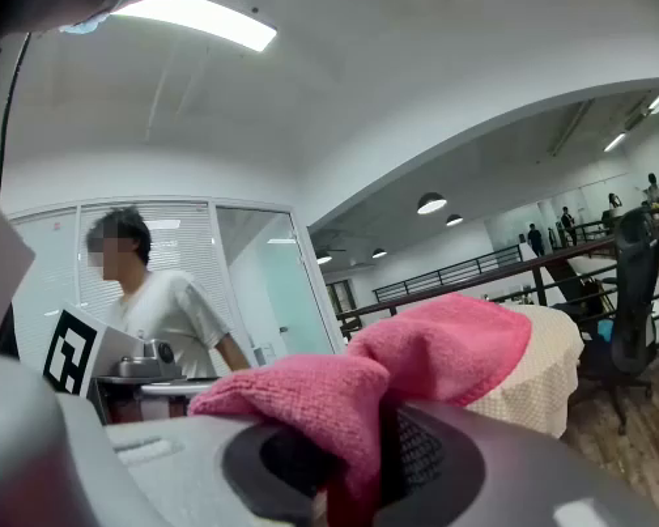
which one closer to camera, the spot at pixel column 330, row 336 or the spot at pixel column 305, row 161?
Answer: The spot at pixel column 330, row 336
Would the spot at pixel column 328, row 307 be more than 1 m from the camera in this shot? Answer yes or no.
Answer: Yes
Is it more than 2 m from the camera to the spot at pixel column 322, row 287? Answer yes or no.
Answer: Yes
The spot at pixel column 324, row 307 — depth? Round it.
Answer: 2.5 m
How far off is the spot at pixel column 239, row 120 from whoever took this picture? Round it.
Answer: 2.5 m
Depth of the spot at pixel column 332, row 331 from the viewer? Round it.
Answer: 2.5 m
The spot at pixel column 330, row 336 from the spot at pixel column 322, row 287, distance? Round it.
Answer: 0.7 m
